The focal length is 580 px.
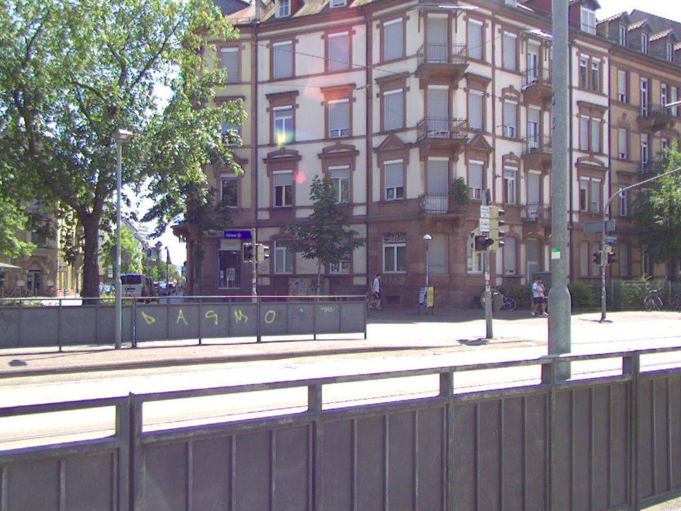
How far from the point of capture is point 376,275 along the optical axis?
3178cm

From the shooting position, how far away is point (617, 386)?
856 cm

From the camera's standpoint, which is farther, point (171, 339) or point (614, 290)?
point (614, 290)

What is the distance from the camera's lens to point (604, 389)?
8.27m

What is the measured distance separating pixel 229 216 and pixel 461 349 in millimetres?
23481

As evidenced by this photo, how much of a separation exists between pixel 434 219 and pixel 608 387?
22.8 metres

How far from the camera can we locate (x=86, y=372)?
339 inches

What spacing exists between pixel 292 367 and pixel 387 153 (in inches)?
925

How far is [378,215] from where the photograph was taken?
31.7 metres

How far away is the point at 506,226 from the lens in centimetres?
3390

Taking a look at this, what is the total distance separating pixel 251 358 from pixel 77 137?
15.1 m

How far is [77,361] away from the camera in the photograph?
29.1ft

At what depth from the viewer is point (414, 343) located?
13.2 meters

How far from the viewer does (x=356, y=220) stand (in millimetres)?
32582

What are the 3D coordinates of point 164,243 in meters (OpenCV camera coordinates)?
(-8.97, -0.63, 28.93)

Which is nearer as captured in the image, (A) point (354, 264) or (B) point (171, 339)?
(B) point (171, 339)

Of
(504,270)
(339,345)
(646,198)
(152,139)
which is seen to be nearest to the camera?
(339,345)

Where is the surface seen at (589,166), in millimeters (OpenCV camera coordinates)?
(15243, -5257, 38457)

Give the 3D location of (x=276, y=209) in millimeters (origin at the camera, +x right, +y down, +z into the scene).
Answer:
(-3752, -2590, 33802)

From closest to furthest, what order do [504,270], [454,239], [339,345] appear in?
[339,345], [454,239], [504,270]

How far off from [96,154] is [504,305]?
21069mm

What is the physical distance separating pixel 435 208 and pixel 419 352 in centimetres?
2008
